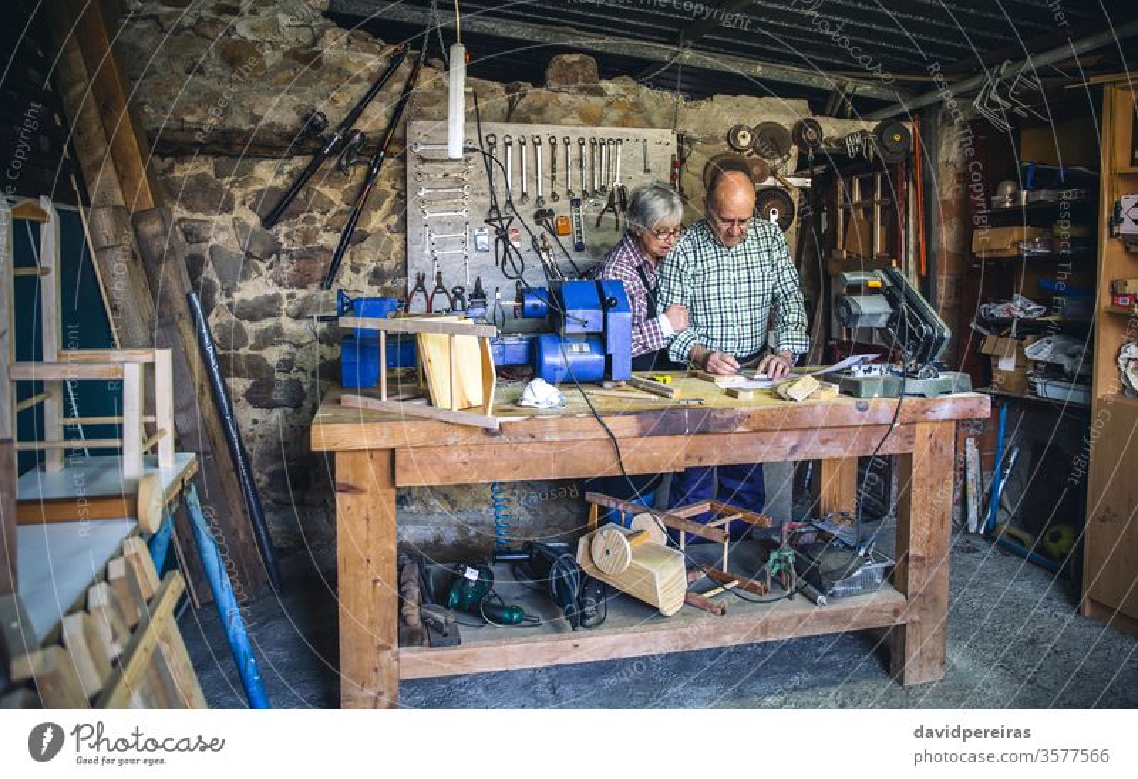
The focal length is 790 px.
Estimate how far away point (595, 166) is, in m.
4.262
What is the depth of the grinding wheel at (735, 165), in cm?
452.3
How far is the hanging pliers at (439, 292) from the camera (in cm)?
405.1
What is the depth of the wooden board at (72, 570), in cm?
154.1
